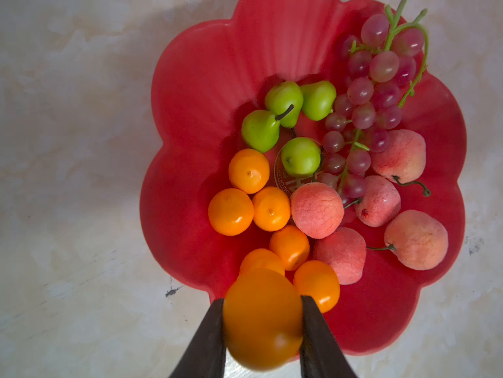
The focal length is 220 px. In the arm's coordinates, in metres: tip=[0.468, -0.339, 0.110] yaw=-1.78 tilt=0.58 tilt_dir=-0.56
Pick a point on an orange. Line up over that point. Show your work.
Orange: at (231, 207)
Going straight down, the gripper lands at: (257, 314)
Offset right in the picture ≈ -0.005 m
Offset up in the picture ≈ 0.043 m
Picture right, in the arm's axes = (cos(yaw), sin(yaw)) = (cos(-1.78), sin(-1.78)) = (-0.208, -0.978)
Picture up, in the arm's axes = (-sin(yaw), cos(yaw)) = (0.978, -0.208)
Move = offset right · picture right + offset up · picture up = -0.005 · (-0.208, -0.978) + 0.043 · (0.978, -0.208) = (0.043, -0.004) m
Target = tip + move = (0.468, -0.339) + (0.043, -0.004) = (0.511, -0.343) m
Length of the move = √(0.043² + (-0.004)²) = 0.043 m
Lined up before the move (within 0.02 m)? 0.043 ≥ 0.02, so no
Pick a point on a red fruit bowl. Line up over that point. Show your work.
Red fruit bowl: at (222, 63)
Going straight down, the gripper lands at: (257, 314)
Offset right in the picture ≈ -0.012 m
Offset up in the picture ≈ 0.138 m
Picture right, in the arm's axes = (cos(yaw), sin(yaw)) = (cos(-1.78), sin(-1.78)) = (-0.208, -0.978)
Picture up, in the arm's axes = (-sin(yaw), cos(yaw)) = (0.978, -0.208)
Move = offset right · picture right + offset up · picture up = -0.012 · (-0.208, -0.978) + 0.138 · (0.978, -0.208) = (0.137, -0.017) m
Target = tip + move = (0.468, -0.339) + (0.137, -0.017) = (0.605, -0.356) m
Length of the move = √(0.137² + (-0.017)²) = 0.138 m
Lined up before the move (within 0.02 m)? 0.138 ≥ 0.02, so no
